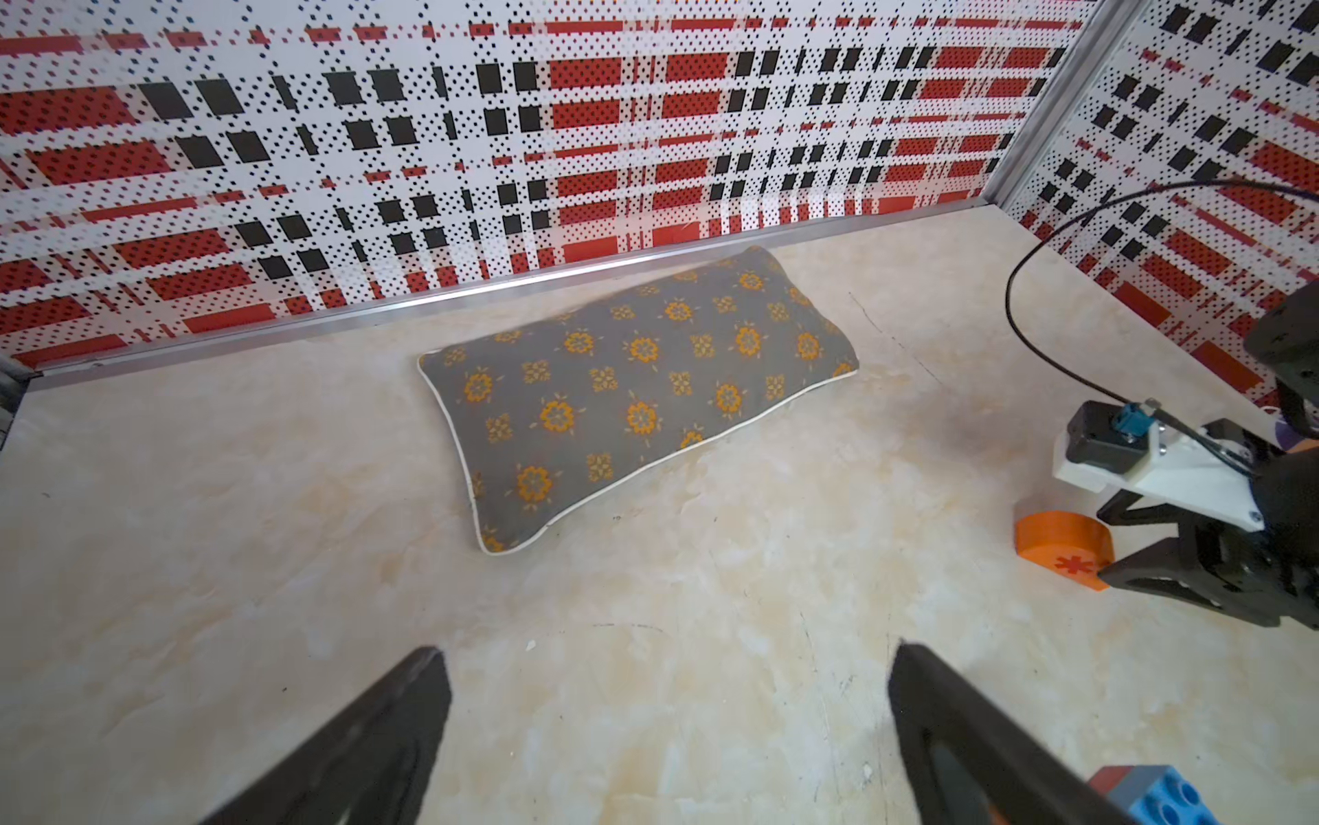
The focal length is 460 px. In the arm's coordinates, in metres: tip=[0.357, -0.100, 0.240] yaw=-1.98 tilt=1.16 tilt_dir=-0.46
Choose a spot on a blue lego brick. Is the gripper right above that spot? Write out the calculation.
Blue lego brick: at (1156, 797)
Going straight down, the gripper lands at: (624, 762)
Error right in the picture ~ 0.239 m
Error up in the picture ~ -0.018 m
Picture right, in the arm's axes = (cos(yaw), sin(yaw)) = (cos(-1.98), sin(-1.98)) = (-0.398, -0.917)
Picture up, in the arm's axes = (-sin(yaw), cos(yaw)) = (0.917, -0.398)
Move = error right * picture right + error up * picture up = 0.239 * (-0.398, -0.917) + (-0.018) * (0.917, -0.398) = (-0.112, -0.212) m
New position = tip + move = (0.357, -0.100) + (-0.112, -0.212) = (0.245, -0.312) m
Length of the move = sqrt((-0.112)**2 + (-0.212)**2) = 0.240 m
Lined up (within 0.02 m)? 0.240 >= 0.02, so no
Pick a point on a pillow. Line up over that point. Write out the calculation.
Pillow: at (588, 393)
Going straight down, the gripper lands at: (624, 762)
Error right in the picture ~ -0.041 m
Error up in the picture ~ 0.208 m
Picture right, in the arm's axes = (cos(yaw), sin(yaw)) = (cos(-1.98), sin(-1.98)) = (-0.398, -0.917)
Picture up, in the arm's axes = (-sin(yaw), cos(yaw)) = (0.917, -0.398)
Move = error right * picture right + error up * picture up = -0.041 * (-0.398, -0.917) + 0.208 * (0.917, -0.398) = (0.207, -0.045) m
New position = tip + move = (0.357, -0.100) + (0.207, -0.045) = (0.564, -0.145) m
Length of the move = sqrt(0.207**2 + (-0.045)**2) = 0.212 m
Lined up before the move (within 0.02 m)? 0.212 >= 0.02, so no
